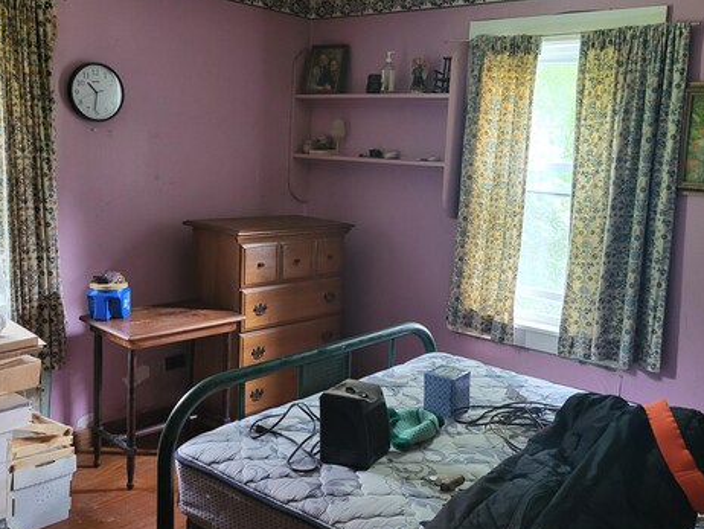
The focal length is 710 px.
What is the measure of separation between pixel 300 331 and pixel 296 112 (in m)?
1.50

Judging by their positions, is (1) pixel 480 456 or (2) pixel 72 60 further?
(2) pixel 72 60

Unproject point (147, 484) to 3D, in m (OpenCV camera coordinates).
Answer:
(-0.96, 1.03, 3.40)

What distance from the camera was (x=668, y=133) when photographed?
323 cm

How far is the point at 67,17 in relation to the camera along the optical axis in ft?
11.5

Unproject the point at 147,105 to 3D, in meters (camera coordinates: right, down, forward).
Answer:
(-1.11, -0.86, 3.89)

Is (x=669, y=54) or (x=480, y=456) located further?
(x=669, y=54)

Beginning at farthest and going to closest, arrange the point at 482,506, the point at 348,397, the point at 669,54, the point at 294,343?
the point at 294,343 > the point at 669,54 > the point at 348,397 > the point at 482,506

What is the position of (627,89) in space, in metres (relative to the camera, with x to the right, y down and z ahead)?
(1.30, -0.83, 3.32)

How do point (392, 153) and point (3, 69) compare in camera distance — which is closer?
point (3, 69)

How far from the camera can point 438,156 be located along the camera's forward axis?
164 inches

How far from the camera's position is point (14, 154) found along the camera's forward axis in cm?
331

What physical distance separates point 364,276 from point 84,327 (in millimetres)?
1714

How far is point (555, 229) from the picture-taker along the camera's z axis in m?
3.78

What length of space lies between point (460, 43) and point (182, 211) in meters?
1.84

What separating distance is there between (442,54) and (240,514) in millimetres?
2918

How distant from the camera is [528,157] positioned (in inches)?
145

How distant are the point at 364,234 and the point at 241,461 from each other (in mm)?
2631

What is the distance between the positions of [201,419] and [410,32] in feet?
8.37

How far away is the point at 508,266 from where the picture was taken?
3805 mm

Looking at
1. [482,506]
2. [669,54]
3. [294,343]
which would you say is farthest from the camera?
[294,343]

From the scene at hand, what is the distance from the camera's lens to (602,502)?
156cm

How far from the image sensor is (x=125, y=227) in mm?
3882
